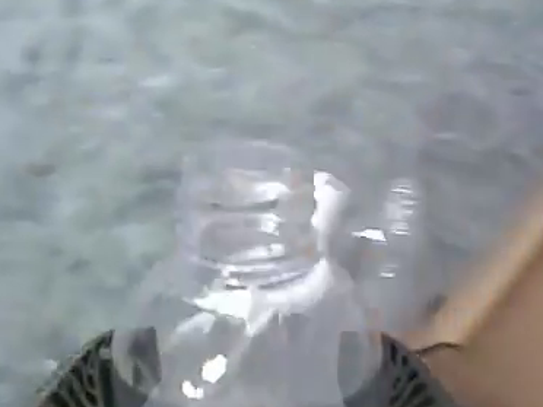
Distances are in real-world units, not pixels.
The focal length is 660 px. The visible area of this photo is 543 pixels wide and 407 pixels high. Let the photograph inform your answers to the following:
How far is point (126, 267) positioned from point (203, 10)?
0.414ft

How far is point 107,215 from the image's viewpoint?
0.257m

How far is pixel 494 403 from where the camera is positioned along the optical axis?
193 mm

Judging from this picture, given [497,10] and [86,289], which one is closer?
[86,289]

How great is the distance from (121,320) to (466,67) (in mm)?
191

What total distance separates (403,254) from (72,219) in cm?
13.1

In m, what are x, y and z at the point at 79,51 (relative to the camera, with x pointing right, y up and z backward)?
(-0.082, 0.065, -0.287)

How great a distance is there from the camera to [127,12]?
299 mm

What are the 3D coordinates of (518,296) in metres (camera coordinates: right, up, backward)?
(0.098, -0.037, -0.260)

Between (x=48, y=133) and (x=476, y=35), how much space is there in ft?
0.653

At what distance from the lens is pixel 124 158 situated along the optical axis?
0.268m

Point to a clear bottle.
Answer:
(238,391)

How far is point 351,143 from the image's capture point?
0.282 metres

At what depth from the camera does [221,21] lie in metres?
0.302

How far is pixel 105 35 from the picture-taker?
0.958 ft

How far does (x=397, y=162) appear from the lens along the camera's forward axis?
11.04 inches
